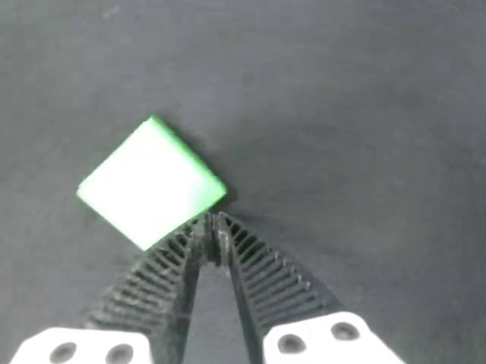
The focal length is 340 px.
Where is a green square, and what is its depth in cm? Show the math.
Location: (153, 183)
Opposite edges: (114, 226), (192, 151)
Size in the image = √((192 − 114)² + (226 − 151)²) = 108 px
Real size ≈ 3.9 cm
Distance from the camera = focal length × real size / size in the image = 340 × 3.9 / 108 = 12.3 cm
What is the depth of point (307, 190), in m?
0.125
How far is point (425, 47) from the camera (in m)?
0.115
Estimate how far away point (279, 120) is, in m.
0.120
